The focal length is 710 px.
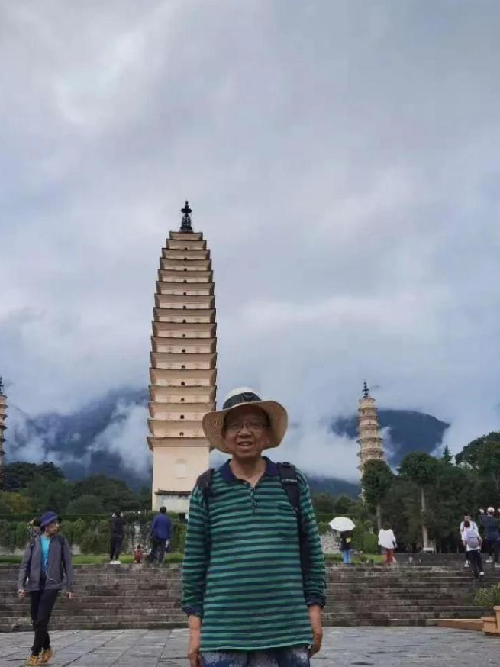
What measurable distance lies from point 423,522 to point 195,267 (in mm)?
25187

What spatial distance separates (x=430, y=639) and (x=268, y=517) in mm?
9317

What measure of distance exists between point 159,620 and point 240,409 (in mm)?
12452

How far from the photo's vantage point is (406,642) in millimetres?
10048

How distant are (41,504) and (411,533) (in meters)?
30.1

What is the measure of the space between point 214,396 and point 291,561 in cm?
4889

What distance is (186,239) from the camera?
2204 inches

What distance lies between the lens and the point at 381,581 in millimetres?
17117

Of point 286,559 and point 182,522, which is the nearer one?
point 286,559

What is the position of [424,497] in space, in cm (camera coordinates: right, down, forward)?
(1283, 1214, 5237)

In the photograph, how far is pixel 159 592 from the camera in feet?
52.1

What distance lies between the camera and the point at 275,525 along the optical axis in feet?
8.23

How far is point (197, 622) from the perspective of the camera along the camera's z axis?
2.53m

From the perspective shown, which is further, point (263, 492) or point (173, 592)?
point (173, 592)

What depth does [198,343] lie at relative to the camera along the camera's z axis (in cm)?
5211

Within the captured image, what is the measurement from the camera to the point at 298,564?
2.51m

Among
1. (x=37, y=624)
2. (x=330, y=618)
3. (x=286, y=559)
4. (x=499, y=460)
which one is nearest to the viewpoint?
(x=286, y=559)

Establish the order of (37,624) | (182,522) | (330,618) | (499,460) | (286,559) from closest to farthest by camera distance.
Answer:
(286,559) < (37,624) < (330,618) < (182,522) < (499,460)

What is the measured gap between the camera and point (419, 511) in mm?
51663

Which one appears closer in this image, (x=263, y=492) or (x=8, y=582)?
(x=263, y=492)

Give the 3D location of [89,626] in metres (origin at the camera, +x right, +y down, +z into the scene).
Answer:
(-3.02, 5.52, 13.48)

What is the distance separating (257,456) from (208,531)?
324mm

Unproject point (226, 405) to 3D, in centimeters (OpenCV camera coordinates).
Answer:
(-9, 28, 274)
